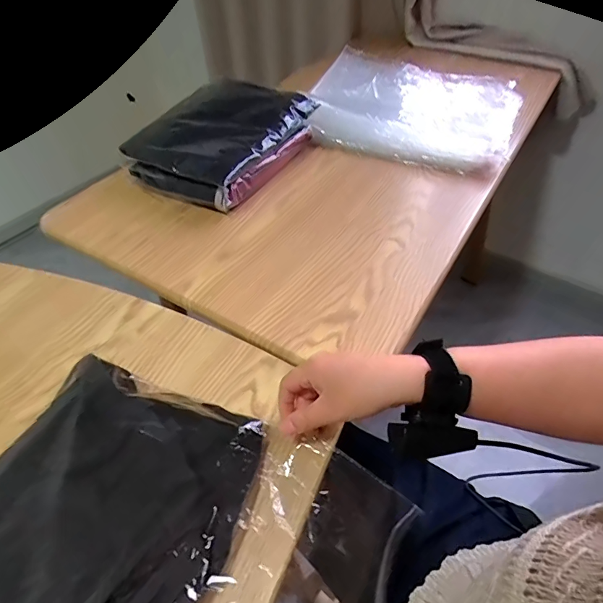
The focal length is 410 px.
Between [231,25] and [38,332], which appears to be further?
[231,25]

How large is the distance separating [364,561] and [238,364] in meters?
0.293

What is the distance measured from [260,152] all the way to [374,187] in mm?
194

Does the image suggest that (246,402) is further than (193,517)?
Yes

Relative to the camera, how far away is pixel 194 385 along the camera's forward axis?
431 millimetres

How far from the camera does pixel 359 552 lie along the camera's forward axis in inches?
19.78

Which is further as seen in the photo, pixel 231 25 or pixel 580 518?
pixel 231 25

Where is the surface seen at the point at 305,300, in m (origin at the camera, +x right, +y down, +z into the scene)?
(0.005, -0.001, 0.501)

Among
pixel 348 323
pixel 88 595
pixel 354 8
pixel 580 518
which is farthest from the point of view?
pixel 354 8

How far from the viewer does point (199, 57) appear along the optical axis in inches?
59.08

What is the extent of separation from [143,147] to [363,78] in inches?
20.62

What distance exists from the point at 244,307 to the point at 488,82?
76.5cm

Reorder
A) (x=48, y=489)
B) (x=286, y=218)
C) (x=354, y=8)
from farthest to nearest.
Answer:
(x=354, y=8), (x=286, y=218), (x=48, y=489)

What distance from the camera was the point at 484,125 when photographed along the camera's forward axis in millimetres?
812

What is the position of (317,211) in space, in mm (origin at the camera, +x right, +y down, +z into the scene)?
(26, -141, 637)

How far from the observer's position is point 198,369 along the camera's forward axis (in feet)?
1.456

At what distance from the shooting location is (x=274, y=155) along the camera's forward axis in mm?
663

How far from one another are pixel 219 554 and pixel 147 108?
227.9 cm

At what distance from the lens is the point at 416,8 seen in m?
1.160

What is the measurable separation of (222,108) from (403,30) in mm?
755

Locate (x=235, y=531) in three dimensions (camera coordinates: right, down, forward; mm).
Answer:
(-53, 185, 327)

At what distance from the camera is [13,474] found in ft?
1.067

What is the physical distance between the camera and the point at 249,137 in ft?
2.073
